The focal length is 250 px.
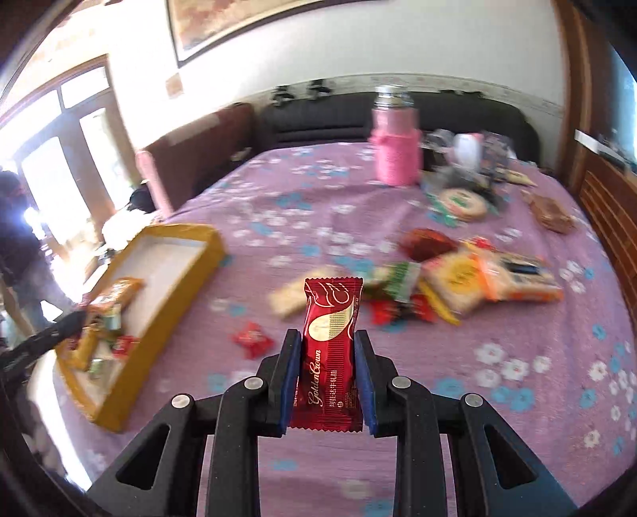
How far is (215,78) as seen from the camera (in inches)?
57.06

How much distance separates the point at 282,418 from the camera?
0.067m

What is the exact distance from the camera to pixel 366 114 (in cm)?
120.3

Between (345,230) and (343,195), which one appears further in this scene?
(343,195)

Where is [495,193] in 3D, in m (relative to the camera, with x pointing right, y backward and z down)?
(0.319, -0.361, -0.150)

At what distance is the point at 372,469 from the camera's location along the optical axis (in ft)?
0.440

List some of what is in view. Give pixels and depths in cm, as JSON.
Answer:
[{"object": "purple worktop", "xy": [518, 326], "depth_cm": 18.7}, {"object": "red wafer bar", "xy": [329, 346], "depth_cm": 10.8}]

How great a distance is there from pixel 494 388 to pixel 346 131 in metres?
1.466

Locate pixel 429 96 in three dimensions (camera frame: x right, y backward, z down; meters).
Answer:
(0.613, -1.065, -1.044)

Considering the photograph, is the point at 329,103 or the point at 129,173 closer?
the point at 329,103

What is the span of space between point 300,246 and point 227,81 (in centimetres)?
208.2

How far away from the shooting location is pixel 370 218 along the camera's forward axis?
13.45 inches

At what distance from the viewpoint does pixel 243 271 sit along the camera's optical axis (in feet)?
1.028

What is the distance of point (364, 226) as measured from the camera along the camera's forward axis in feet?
1.094

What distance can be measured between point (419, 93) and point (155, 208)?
6.771 ft

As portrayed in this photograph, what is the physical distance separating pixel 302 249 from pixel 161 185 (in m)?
1.294

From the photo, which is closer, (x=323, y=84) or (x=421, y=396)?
(x=421, y=396)

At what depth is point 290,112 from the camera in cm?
133.5
